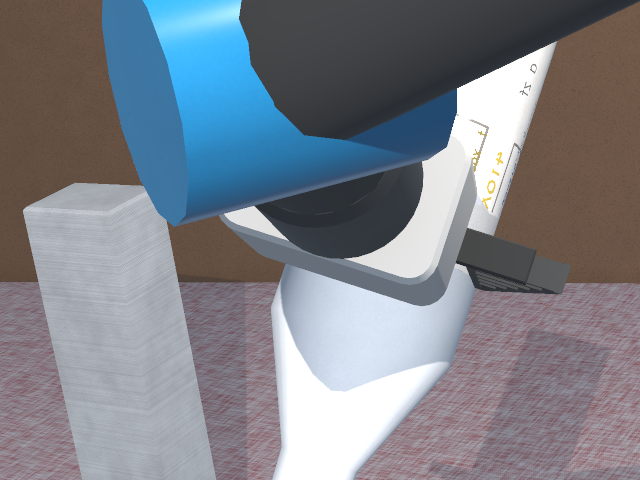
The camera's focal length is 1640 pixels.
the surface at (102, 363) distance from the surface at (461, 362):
121.5 cm
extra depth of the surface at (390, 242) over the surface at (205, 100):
16.3 cm
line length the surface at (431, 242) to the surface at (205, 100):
17.4 cm
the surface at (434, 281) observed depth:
51.0 cm
